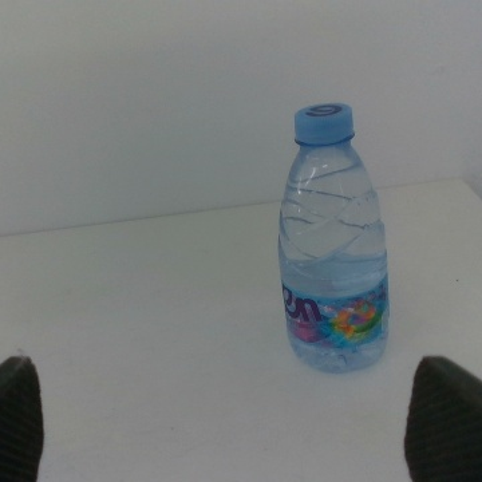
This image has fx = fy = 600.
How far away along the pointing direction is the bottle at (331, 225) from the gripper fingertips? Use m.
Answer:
0.211 m
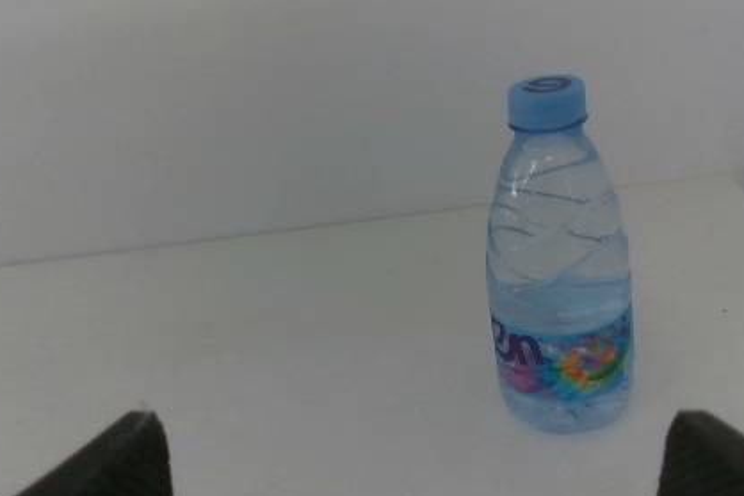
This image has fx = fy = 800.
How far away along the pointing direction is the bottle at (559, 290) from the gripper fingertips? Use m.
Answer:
0.211 m
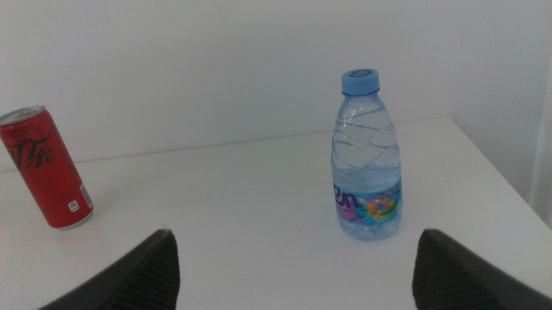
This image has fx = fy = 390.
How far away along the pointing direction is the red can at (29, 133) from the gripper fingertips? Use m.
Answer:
0.314 m
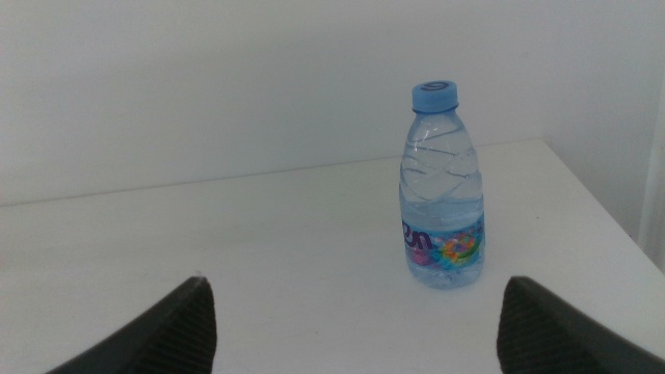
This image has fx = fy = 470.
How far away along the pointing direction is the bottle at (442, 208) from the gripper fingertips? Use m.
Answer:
0.212 m
